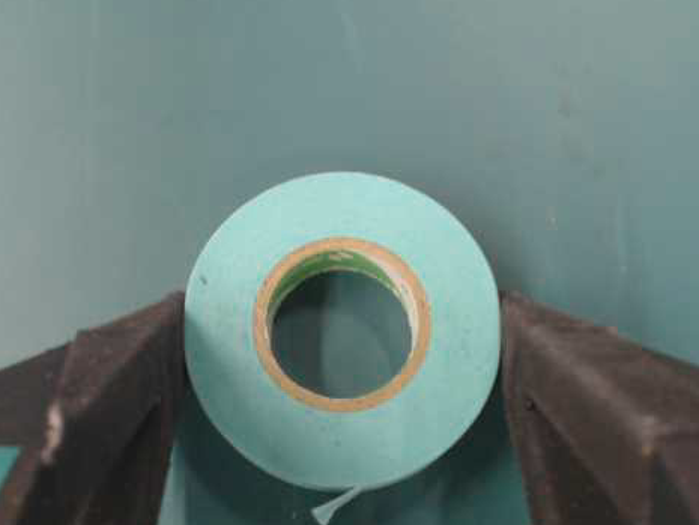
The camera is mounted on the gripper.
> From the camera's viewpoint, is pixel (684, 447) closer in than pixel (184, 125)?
yes
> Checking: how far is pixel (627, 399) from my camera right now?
106 mm
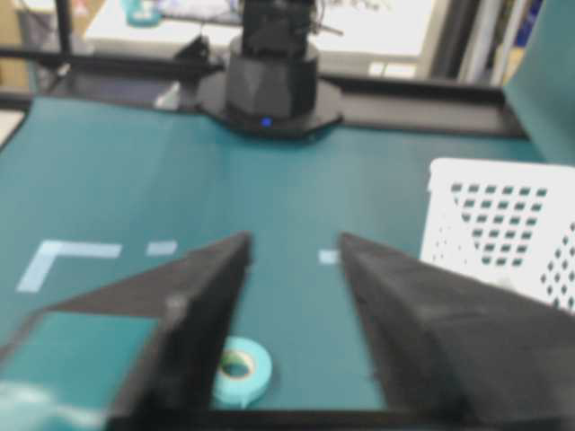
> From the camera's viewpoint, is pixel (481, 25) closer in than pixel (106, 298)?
no
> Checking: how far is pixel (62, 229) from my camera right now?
574 mm
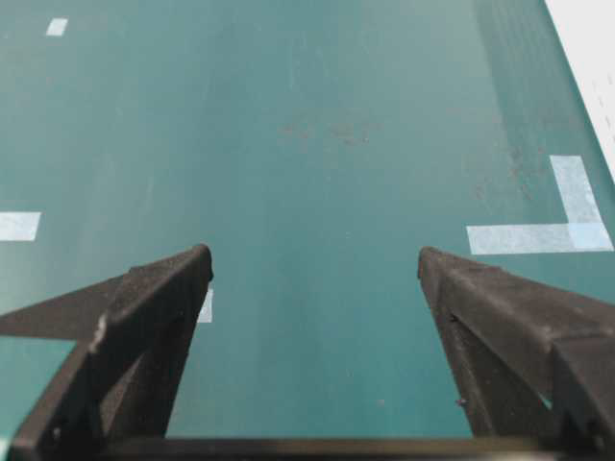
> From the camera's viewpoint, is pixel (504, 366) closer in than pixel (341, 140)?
yes
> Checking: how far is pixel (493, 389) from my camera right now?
122 mm
